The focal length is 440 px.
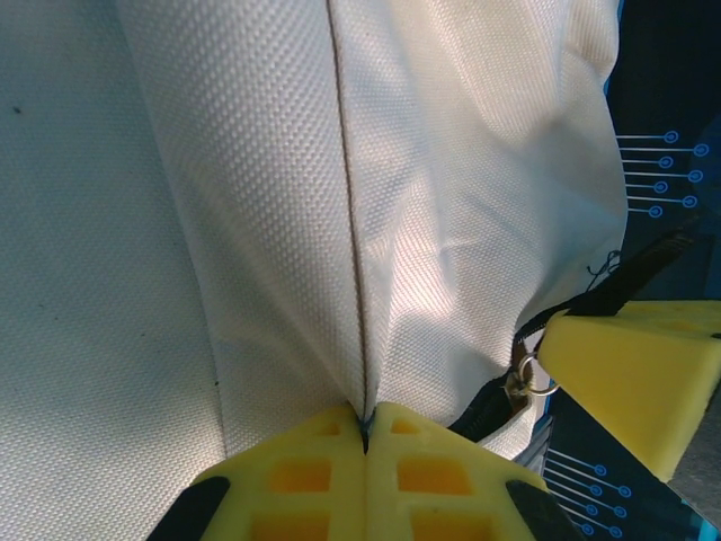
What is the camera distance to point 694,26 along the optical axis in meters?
0.621

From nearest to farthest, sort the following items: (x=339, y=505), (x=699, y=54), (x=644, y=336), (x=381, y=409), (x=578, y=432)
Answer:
(x=339, y=505), (x=381, y=409), (x=644, y=336), (x=699, y=54), (x=578, y=432)

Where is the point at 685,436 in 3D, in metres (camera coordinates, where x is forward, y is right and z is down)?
(0.096, 0.072, 0.037)

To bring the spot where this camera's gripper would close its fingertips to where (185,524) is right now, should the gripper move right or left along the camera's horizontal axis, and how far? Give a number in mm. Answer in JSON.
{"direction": "left", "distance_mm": 23}

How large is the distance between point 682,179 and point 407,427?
0.746 m

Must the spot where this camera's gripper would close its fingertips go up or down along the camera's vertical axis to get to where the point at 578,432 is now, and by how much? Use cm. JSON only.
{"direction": "down", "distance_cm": 24.2}

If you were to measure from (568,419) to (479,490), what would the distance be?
80.2 centimetres

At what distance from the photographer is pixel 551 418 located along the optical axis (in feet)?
2.515

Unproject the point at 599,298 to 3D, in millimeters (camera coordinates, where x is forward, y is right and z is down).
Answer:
(135, 74, 9)

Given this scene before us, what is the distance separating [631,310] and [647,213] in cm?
65.1

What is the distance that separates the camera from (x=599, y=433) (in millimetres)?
717

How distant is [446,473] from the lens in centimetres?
7.0

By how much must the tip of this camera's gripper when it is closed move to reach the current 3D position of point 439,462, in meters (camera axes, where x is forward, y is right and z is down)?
(-0.023, 0.011, -0.003)

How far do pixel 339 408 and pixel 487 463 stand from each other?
0.104 feet

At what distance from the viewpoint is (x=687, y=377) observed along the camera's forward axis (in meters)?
0.096

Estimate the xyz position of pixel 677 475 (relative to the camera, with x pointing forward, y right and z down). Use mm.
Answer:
(97, 71, 46)

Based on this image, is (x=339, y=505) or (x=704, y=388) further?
(x=704, y=388)

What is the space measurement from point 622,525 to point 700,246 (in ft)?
1.499

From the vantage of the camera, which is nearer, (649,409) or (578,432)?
(649,409)

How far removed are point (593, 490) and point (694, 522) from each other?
134 mm

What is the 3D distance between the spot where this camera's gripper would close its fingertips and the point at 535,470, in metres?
0.774

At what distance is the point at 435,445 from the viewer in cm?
7.2

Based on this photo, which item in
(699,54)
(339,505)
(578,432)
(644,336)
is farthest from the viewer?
(578,432)

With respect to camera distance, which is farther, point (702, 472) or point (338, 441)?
point (702, 472)

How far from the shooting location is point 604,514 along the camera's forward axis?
716 millimetres

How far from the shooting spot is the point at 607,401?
0.113 metres

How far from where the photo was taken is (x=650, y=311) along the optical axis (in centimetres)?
12.9
